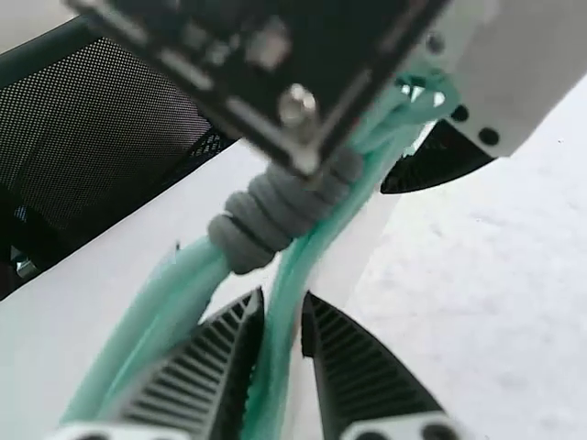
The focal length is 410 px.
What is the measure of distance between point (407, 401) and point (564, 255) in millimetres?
256

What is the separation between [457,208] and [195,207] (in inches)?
11.60

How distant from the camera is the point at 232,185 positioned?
1.649ft

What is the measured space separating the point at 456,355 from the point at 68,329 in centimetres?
36.9

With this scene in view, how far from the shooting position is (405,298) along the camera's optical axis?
11.96 inches

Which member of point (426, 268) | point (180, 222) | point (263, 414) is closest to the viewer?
point (263, 414)

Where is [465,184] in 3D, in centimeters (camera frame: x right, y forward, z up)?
(15.1, 36.4, 3.3)

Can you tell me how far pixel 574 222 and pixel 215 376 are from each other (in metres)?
0.303

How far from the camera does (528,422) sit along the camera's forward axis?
8.73 inches

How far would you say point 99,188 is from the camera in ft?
2.039

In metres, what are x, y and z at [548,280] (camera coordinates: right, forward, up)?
(0.168, 0.274, -0.039)

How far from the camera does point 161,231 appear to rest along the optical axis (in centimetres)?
48.8

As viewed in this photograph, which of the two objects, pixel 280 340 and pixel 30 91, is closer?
pixel 280 340

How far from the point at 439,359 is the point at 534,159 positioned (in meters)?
0.204

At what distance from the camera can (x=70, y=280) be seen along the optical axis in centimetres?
48.8

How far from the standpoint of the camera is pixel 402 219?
36.2cm

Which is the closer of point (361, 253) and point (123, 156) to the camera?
point (361, 253)

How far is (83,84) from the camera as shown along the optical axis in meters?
0.538

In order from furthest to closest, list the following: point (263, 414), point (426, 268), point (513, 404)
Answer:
point (426, 268), point (513, 404), point (263, 414)

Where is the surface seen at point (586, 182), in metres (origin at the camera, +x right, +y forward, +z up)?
(0.226, 0.320, 0.030)

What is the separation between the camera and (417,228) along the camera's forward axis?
34.8 centimetres

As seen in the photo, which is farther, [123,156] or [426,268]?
[123,156]

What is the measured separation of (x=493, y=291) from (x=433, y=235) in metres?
0.069
